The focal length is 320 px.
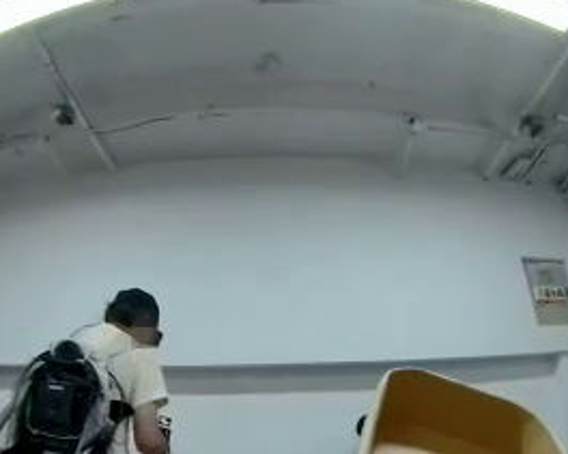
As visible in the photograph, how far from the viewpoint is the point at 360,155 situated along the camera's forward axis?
256.9 cm

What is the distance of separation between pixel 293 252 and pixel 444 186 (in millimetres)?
1309

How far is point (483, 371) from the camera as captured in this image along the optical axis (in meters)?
1.693

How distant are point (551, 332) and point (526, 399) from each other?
0.522m

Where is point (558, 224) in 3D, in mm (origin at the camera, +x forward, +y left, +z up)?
(2185, -2254, 165)

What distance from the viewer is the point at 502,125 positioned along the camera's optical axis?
2.340 metres

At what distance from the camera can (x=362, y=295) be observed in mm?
1931

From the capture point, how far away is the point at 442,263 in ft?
6.642

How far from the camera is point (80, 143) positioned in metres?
2.512

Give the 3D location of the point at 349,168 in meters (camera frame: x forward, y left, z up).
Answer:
(2.516, -0.486, 0.453)

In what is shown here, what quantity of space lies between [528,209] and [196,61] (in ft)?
8.873

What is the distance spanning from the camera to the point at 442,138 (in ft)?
7.701

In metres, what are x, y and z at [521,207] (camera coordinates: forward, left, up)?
(2.284, -1.907, 0.269)

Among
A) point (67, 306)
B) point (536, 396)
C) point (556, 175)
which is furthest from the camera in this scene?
point (556, 175)

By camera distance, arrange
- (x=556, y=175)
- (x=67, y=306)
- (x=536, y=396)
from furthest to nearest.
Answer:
(x=556, y=175), (x=67, y=306), (x=536, y=396)

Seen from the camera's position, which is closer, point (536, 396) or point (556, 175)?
point (536, 396)

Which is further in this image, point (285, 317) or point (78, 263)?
point (78, 263)

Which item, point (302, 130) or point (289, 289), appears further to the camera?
point (302, 130)

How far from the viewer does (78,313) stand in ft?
6.661

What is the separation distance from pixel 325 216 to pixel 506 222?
1418 mm

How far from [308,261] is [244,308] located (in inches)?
19.90

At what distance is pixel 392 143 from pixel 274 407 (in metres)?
2.050

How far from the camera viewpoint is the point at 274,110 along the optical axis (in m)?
2.268
